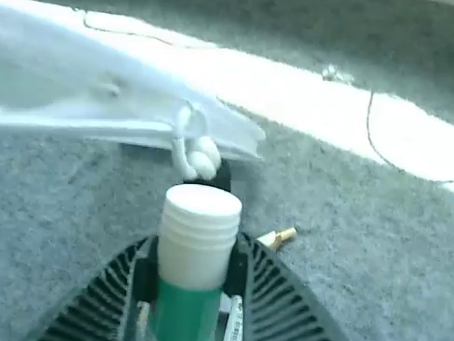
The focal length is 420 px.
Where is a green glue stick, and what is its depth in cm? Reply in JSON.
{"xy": [200, 220], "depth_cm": 11.0}
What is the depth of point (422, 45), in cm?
38.1
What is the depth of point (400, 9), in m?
0.409
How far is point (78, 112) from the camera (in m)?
0.158
